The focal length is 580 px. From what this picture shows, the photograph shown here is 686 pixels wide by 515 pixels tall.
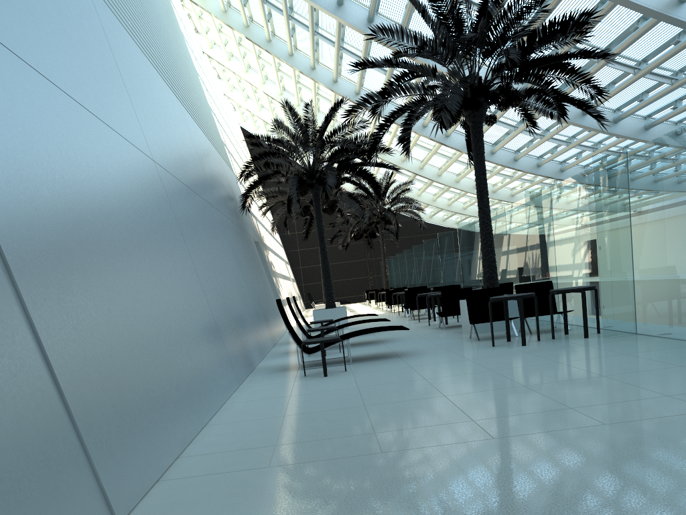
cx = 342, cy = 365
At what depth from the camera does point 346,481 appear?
12.1ft

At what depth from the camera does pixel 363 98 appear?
11347 millimetres

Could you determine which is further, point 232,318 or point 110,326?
point 232,318

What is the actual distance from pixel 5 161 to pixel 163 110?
7.50 m

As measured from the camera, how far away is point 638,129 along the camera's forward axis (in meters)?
17.1

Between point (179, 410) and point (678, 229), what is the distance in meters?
6.50

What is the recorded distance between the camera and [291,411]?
6106 mm

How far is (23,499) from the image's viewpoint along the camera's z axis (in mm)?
2642

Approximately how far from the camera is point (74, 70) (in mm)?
5733

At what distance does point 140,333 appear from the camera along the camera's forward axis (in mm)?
4928

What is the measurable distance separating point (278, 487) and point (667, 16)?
12.1 m

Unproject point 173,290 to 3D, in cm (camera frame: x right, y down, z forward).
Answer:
(-189, -84, 651)

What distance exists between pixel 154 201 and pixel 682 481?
20.7 feet

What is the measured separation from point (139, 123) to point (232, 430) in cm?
484

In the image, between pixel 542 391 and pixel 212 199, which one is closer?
pixel 542 391

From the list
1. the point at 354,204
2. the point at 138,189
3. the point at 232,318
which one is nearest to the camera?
the point at 138,189

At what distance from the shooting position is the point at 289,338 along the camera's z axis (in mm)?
16242

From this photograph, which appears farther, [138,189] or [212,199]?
[212,199]

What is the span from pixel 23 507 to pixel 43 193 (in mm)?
2337

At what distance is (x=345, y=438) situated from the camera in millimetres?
4757

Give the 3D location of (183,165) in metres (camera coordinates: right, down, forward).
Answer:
(-2.80, -3.51, 10.23)

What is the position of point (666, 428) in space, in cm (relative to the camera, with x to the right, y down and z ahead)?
(220, 43, 398)

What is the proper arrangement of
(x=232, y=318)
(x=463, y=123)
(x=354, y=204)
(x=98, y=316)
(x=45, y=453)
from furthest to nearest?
(x=354, y=204) → (x=463, y=123) → (x=232, y=318) → (x=98, y=316) → (x=45, y=453)
